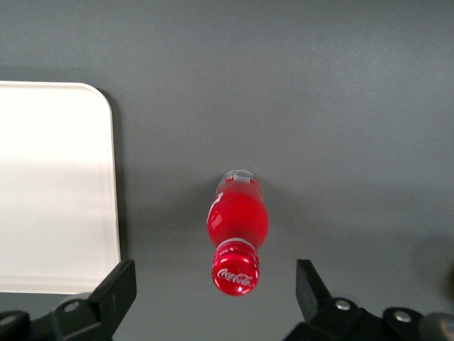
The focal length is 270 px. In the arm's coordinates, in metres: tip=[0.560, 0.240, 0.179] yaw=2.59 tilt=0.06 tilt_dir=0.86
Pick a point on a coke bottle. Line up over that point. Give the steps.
Coke bottle: at (237, 226)
Going straight down, the gripper lands at: (218, 227)
Error right in the image ≈ 0.015 m
Error up in the image ≈ 0.001 m
Image right, in the arm's axes = (cos(yaw), sin(yaw)) = (cos(2.59), sin(2.59)) = (-0.852, 0.524)
Image up, in the arm's axes = (-sin(yaw), cos(yaw)) = (-0.524, -0.852)
Move = error right * image right + error up * image up = 0.015 * (-0.852, 0.524) + 0.001 * (-0.524, -0.852) = (-0.013, 0.007) m
Goal = tip + move = (0.560, 0.240) + (-0.013, 0.007) = (0.547, 0.247) m
Distance to move = sqrt((-0.013)^2 + 0.007^2) = 0.015 m
Lined up before moving (within 0.02 m)? 0.015 < 0.02, so yes
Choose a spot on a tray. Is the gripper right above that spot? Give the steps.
Tray: at (53, 185)
Going straight down, the gripper lands at: (218, 227)
Error right in the image ≈ -0.207 m
Error up in the image ≈ 0.009 m
Image right, in the arm's axes = (cos(yaw), sin(yaw)) = (cos(2.59), sin(2.59)) = (-0.852, 0.524)
Image up, in the arm's axes = (-sin(yaw), cos(yaw)) = (-0.524, -0.852)
Move = error right * image right + error up * image up = -0.207 * (-0.852, 0.524) + 0.009 * (-0.524, -0.852) = (0.172, -0.116) m
Goal = tip + move = (0.560, 0.240) + (0.172, -0.116) = (0.732, 0.124) m
Distance to move = sqrt(0.172^2 + (-0.116)^2) = 0.207 m
Lined up (within 0.02 m)? 0.207 >= 0.02, so no
